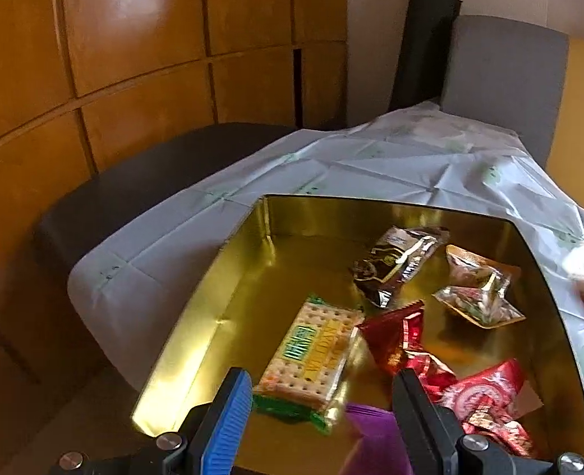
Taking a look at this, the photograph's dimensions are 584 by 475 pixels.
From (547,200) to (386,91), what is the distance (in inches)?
42.32

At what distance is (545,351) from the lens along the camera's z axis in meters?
0.202

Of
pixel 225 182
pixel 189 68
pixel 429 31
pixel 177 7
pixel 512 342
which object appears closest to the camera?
pixel 512 342

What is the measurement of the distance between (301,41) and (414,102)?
1.482 feet

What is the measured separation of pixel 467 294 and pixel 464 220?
0.356 ft

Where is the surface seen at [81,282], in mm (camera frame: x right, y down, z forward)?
(-256, 45, 358)

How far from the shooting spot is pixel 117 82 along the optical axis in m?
0.642

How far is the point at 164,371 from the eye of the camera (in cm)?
19.9

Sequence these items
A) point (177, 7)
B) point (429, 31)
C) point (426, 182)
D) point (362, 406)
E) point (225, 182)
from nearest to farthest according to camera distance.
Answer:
point (362, 406) < point (426, 182) < point (225, 182) < point (177, 7) < point (429, 31)

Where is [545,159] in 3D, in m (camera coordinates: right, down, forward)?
(0.727, -0.256, 0.793)

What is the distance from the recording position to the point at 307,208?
36.3cm

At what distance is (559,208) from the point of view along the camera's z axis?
1.370 ft

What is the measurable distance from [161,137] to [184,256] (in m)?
0.549

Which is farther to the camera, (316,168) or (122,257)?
(316,168)

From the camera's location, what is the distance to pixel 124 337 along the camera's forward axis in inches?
11.37

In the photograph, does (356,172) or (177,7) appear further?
(177,7)

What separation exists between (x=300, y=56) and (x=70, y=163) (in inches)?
33.49

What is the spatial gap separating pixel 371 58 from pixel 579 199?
990 mm

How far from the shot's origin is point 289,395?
8.16 inches

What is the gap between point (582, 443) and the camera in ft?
0.393

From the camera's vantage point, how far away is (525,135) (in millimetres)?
816

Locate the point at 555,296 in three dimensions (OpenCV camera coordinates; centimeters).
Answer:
(27.0, 5.2, 27.6)

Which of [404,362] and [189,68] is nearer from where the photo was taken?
[404,362]
